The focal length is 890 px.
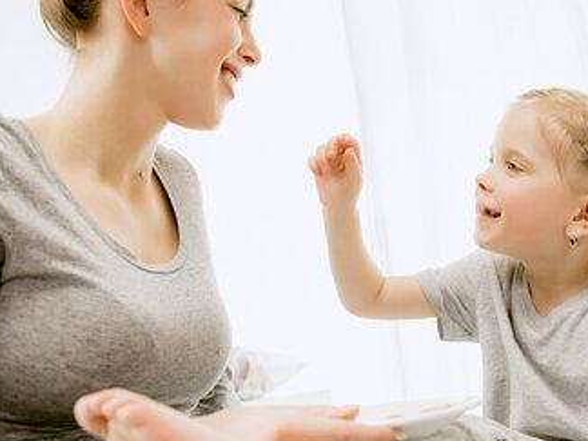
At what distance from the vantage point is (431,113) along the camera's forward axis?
221 cm

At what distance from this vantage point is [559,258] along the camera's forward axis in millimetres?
1280

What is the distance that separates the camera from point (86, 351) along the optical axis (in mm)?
864

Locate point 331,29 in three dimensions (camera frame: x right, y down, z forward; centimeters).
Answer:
(10, -52, 245)

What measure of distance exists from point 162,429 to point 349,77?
1860 millimetres

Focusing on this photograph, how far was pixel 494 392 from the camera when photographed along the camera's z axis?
1282 millimetres

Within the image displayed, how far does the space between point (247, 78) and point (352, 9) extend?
0.34 metres

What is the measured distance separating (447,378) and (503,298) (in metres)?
0.90

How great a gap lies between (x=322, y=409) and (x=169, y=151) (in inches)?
22.4

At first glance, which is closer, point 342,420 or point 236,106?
point 342,420

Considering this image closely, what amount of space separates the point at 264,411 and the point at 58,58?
1.72 metres

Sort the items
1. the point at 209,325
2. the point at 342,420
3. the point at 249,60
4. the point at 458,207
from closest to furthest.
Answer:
the point at 342,420 < the point at 209,325 < the point at 249,60 < the point at 458,207

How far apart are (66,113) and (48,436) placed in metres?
0.38

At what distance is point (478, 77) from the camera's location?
7.10 ft

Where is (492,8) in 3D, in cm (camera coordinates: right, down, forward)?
(47, -51, 211)

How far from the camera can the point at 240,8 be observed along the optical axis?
115 centimetres

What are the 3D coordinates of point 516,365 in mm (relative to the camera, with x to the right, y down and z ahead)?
(312, 203, 1235)

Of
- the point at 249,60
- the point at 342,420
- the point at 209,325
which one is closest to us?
the point at 342,420

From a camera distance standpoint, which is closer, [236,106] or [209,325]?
[209,325]

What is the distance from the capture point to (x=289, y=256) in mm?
2383

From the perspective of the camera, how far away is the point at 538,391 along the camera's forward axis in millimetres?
1194

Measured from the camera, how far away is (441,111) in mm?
2206

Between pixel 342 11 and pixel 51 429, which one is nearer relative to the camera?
pixel 51 429
